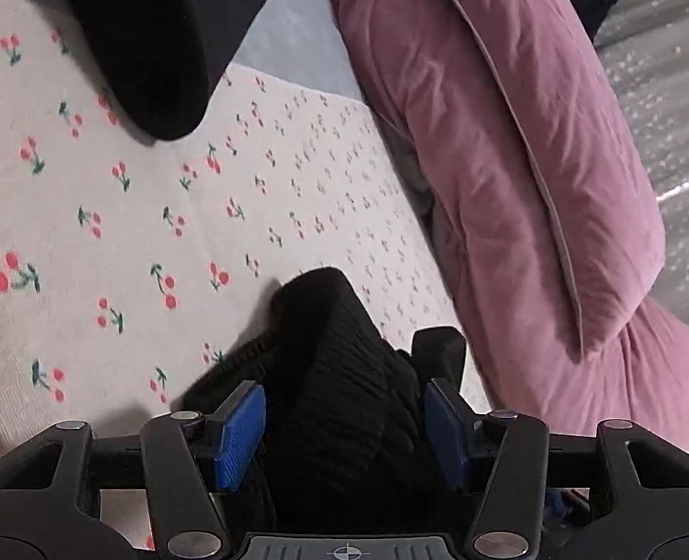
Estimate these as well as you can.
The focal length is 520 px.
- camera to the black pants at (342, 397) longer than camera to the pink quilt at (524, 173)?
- no
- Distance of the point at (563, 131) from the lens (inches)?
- I'd estimate 25.3 in.
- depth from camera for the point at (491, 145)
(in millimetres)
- 661 mm from the camera.
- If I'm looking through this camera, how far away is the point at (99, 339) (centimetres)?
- It's roughly 15.1 cm from the lens.
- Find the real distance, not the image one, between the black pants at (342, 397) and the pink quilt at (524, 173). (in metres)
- Close to 0.585 m.
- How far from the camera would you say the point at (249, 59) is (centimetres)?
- That's 34.9 cm.
